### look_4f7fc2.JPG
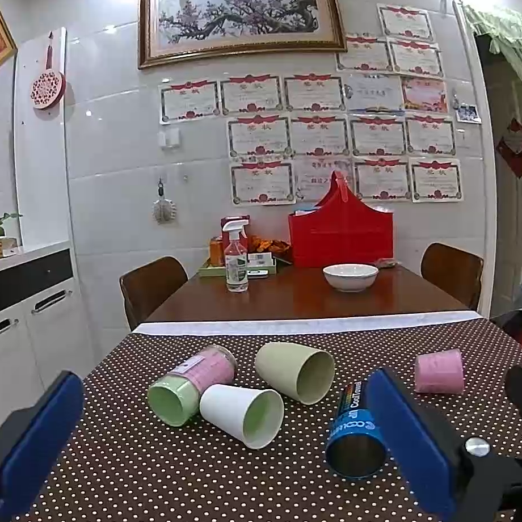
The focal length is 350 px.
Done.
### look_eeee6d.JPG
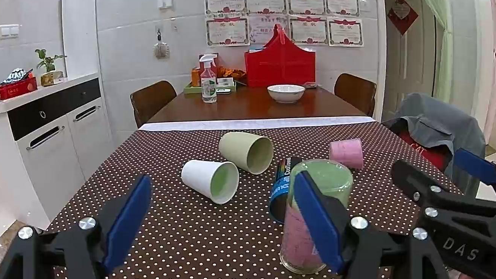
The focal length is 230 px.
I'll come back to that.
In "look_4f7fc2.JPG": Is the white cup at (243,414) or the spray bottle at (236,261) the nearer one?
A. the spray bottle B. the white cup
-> B
